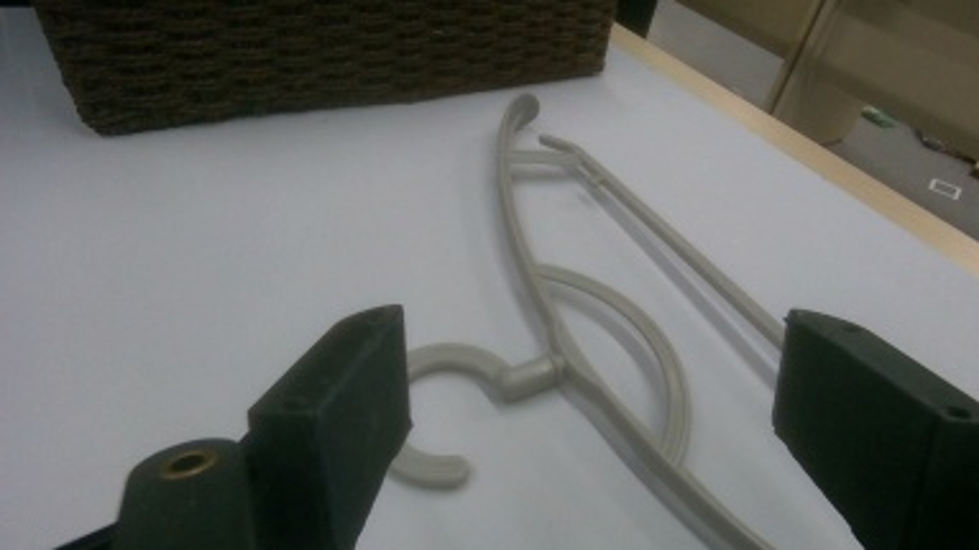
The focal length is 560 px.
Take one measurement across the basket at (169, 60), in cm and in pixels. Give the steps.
Real size ≈ 37.1 cm
Edge pixels: (60, 65), (601, 65)
Size in pixels = 601 − 60 = 541 px
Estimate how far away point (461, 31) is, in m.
0.39
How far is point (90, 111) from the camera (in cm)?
31.0
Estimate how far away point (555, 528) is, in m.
0.20
